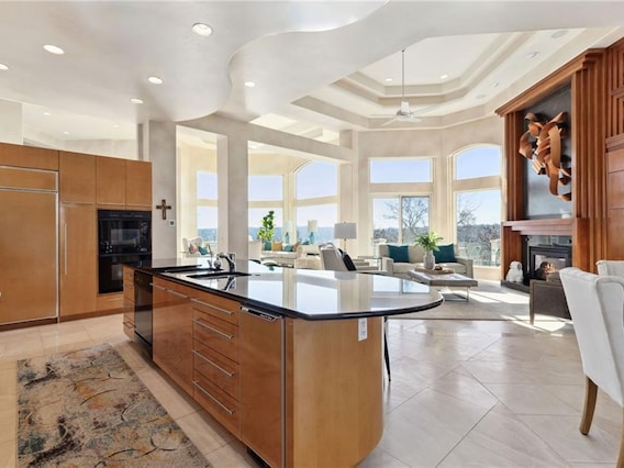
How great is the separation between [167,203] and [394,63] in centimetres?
487

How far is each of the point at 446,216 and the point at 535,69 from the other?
11.9 feet

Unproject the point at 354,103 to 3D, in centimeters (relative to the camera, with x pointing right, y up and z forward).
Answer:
(95, 296, 785)

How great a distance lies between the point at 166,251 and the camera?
18.2 ft

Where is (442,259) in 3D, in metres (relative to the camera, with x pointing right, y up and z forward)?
(2.77, -0.55, 7.44)

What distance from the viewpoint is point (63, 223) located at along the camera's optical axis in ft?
14.0

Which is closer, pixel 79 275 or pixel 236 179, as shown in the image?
pixel 79 275

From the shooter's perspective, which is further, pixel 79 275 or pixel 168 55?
pixel 79 275

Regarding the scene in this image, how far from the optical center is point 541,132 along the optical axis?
6326 mm

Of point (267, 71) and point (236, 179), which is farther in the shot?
point (236, 179)

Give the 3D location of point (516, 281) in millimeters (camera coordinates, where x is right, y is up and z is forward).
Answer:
(4043, -948, 6968)

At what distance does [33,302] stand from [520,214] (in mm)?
8434

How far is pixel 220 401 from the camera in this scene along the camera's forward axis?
1876mm

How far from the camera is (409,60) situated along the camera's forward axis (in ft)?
21.2

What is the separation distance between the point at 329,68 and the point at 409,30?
1.04 metres

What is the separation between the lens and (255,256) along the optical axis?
318 inches

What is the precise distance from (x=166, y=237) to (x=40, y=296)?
1855 mm

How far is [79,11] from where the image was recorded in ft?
8.23

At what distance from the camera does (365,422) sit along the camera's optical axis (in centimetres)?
165

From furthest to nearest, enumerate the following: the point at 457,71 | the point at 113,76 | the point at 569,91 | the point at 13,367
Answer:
the point at 457,71 > the point at 569,91 > the point at 113,76 > the point at 13,367

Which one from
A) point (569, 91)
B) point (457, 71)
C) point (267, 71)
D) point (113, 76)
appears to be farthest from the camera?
point (457, 71)

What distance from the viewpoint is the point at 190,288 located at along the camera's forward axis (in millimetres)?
2158

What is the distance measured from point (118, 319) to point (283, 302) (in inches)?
155
